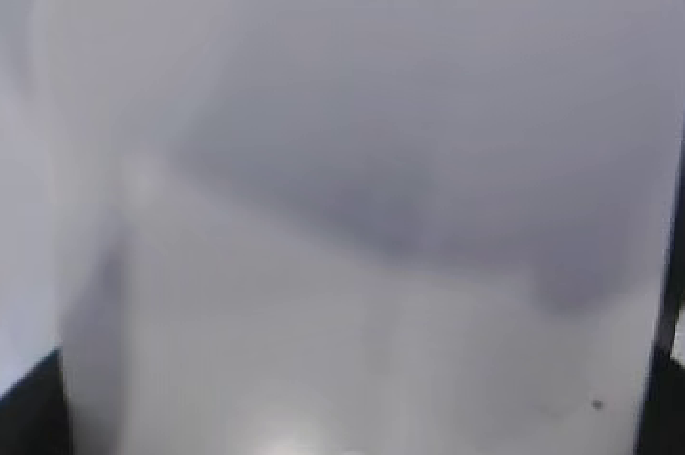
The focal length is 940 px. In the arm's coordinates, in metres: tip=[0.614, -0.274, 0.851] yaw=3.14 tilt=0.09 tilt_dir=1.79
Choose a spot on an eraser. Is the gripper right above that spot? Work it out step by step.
Eraser: pixel (366, 291)
Going straight down, the gripper lands at: (349, 395)
Gap right in the picture ≈ 0.001 m
Gap up in the picture ≈ 0.026 m
Picture right, in the arm's axes = (cos(yaw), sin(yaw)) = (cos(3.14), sin(3.14)) = (-1.000, 0.002)
Picture up, in the arm's axes = (-sin(yaw), cos(yaw)) = (-0.002, -1.000)
Move = gap right × picture right + gap up × picture up = 0.001 × (-1.000, 0.002) + 0.026 × (-0.002, -1.000) = (-0.001, -0.026) m
Goal = tip + move = (0.614, -0.274) + (-0.001, -0.026) = (0.613, -0.300) m
Length of the move = √((-0.001)² + (-0.026)²) = 0.026 m
Lined up (within 0.02 m)? 0.026 ≥ 0.02, so no
